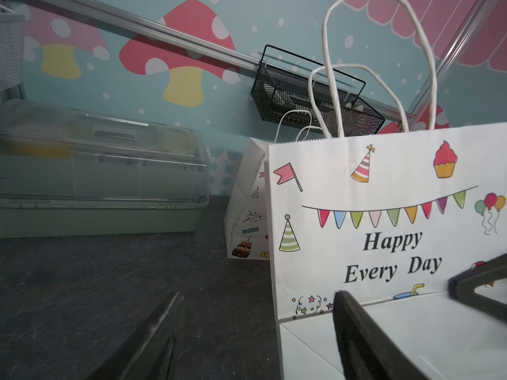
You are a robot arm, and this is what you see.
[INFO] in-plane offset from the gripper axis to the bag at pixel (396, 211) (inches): 4.0 to the right, 0.1 up
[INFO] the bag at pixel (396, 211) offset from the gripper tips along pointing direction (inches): 2.7
